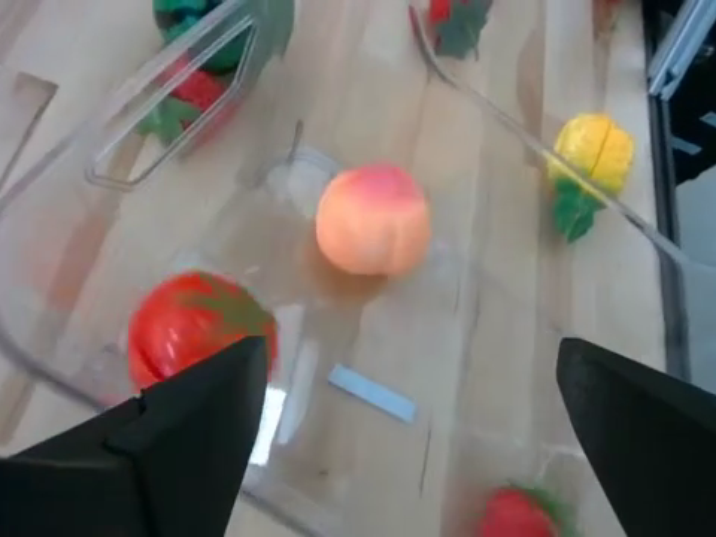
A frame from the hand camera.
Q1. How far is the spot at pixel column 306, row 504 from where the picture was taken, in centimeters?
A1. I'd estimate 20.2 centimeters.

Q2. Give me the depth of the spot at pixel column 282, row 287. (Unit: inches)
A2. Close to 9.1 inches.

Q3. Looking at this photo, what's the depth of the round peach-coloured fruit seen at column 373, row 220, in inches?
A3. Roughly 8.1 inches from the viewpoint.

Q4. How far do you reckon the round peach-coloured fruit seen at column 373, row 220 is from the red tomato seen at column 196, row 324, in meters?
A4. My estimate is 0.083 meters.

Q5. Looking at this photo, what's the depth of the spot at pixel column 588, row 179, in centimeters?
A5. 27.7 centimeters or so.

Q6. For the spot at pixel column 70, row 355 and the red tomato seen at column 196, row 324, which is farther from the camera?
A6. I think the spot at pixel column 70, row 355.

